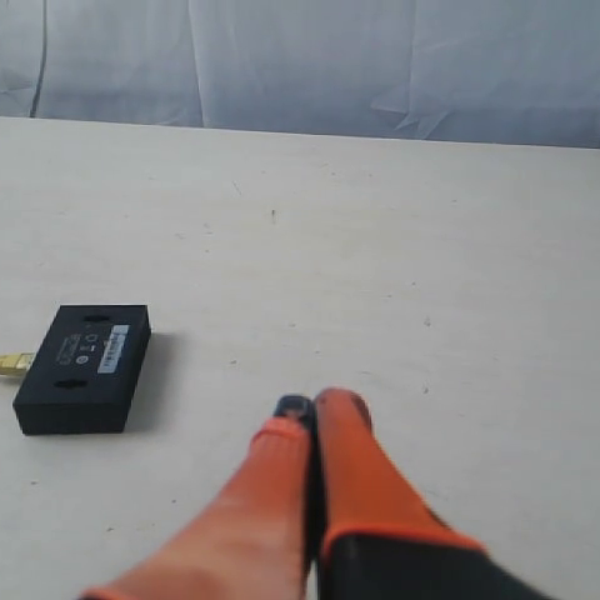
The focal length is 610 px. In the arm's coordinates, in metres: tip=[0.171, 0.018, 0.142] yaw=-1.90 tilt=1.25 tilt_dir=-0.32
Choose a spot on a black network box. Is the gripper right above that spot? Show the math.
Black network box: at (85, 365)
Going straight down, the gripper lands: below the image
Error right in the image ≈ -0.125 m
Error up in the image ≈ 0.157 m
Image right, in the arm's axes = (cos(yaw), sin(yaw)) = (cos(-1.90), sin(-1.90)) = (-0.323, -0.946)
Image up, in the arm's axes = (-sin(yaw), cos(yaw)) = (0.946, -0.323)
Move = error right × image right + error up × image up = -0.125 × (-0.323, -0.946) + 0.157 × (0.946, -0.323) = (0.189, 0.068) m
Target = tip + move = (0.171, 0.018) + (0.189, 0.068) = (0.360, 0.086) m
Distance to move = √(0.189² + 0.068²) = 0.201 m
Lined up (within 0.02 m)? 0.201 ≥ 0.02, so no
